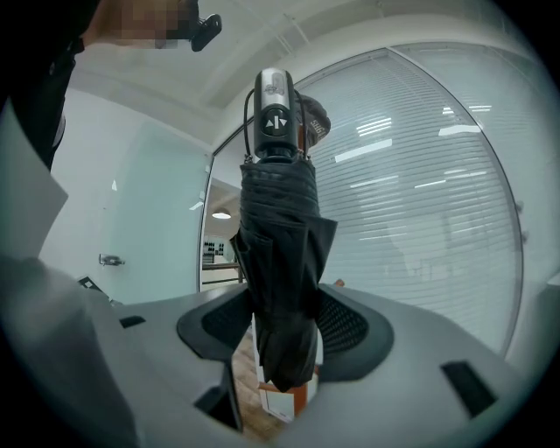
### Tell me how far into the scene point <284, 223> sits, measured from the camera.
7.6 cm

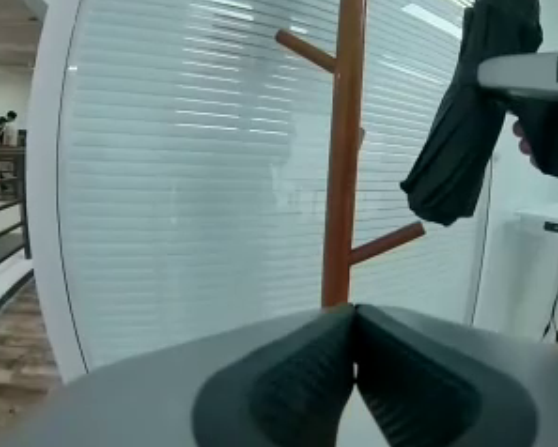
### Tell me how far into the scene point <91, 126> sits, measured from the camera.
41.7 cm

